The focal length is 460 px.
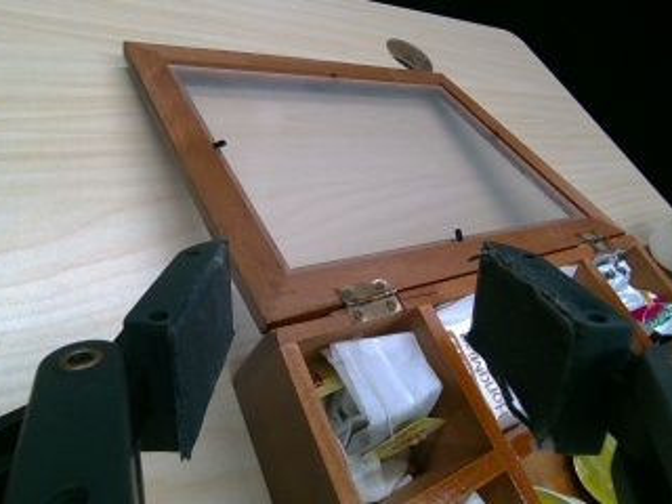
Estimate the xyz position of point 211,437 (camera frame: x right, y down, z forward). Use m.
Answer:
(-0.047, 0.070, 0.168)

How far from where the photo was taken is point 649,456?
6.4 centimetres

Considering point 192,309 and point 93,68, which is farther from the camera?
point 93,68

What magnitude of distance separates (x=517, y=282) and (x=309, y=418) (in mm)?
77

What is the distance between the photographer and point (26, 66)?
0.728ft

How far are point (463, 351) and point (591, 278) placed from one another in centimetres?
10.1

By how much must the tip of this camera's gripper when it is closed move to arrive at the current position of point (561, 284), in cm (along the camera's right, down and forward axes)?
(3.5, -0.1, -3.0)

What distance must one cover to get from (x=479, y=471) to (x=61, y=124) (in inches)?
9.14

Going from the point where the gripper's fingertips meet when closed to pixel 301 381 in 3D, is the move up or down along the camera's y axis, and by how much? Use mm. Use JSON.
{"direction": "down", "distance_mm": 33}

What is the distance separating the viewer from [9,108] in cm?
20.4

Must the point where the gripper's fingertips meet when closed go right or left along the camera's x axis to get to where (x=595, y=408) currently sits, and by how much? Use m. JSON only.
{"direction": "right", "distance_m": 0.036}

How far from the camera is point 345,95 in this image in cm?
32.9

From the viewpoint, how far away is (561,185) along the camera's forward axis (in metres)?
0.32

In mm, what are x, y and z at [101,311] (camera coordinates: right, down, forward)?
(-92, 24, 174)

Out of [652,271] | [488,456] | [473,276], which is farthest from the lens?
[652,271]

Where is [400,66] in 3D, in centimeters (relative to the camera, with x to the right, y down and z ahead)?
(5.7, -16.5, 40.5)

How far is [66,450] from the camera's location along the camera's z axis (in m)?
0.05

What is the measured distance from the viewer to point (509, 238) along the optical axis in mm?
241

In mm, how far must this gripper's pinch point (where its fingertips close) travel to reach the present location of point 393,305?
64

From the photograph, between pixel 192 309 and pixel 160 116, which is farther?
pixel 160 116

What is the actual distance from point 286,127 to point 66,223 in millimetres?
144

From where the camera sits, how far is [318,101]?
313 mm

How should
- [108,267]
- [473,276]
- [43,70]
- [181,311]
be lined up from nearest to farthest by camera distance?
1. [181,311]
2. [108,267]
3. [473,276]
4. [43,70]

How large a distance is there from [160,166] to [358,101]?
0.16 meters

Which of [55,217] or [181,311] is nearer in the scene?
[181,311]

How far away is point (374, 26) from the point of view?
42.9 centimetres

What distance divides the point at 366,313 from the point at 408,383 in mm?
29
